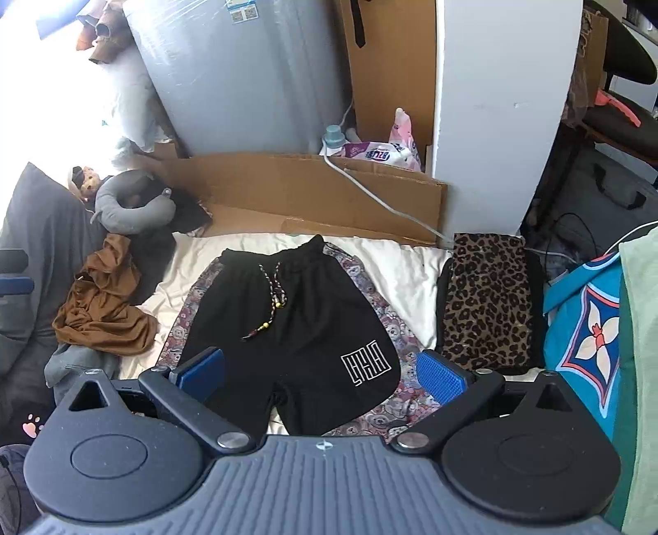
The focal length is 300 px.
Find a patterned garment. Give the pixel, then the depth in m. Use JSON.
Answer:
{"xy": [376, 305], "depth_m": 0.679}

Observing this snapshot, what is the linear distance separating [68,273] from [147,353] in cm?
38.0

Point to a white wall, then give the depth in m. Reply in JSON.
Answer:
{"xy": [494, 115], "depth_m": 0.437}

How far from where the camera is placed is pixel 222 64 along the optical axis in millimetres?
561

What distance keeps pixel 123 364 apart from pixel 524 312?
1.015m

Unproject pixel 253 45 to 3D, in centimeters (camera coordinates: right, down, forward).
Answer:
(-15.7, -50.2, 51.3)

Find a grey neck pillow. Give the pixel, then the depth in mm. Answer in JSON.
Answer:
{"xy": [132, 206], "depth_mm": 845}

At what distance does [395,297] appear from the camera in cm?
69.4

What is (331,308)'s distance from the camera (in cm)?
69.4

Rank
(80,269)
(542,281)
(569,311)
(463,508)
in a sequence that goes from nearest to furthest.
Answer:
(463,508)
(569,311)
(542,281)
(80,269)

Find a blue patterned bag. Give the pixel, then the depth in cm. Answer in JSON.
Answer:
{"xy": [584, 333], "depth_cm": 40.3}

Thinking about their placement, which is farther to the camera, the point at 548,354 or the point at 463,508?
the point at 548,354

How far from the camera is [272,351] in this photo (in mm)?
659

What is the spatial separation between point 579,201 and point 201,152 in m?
1.138

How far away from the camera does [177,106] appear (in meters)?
0.706

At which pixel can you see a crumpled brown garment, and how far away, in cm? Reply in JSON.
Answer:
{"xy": [103, 313], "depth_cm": 69.4}

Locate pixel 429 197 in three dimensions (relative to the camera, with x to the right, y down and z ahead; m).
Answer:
(0.230, -0.172, 0.629)

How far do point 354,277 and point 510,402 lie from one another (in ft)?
2.110

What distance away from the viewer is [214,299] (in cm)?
75.4

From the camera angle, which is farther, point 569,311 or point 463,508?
point 569,311

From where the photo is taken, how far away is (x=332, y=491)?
4.2 centimetres

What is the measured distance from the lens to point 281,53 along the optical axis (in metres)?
0.541
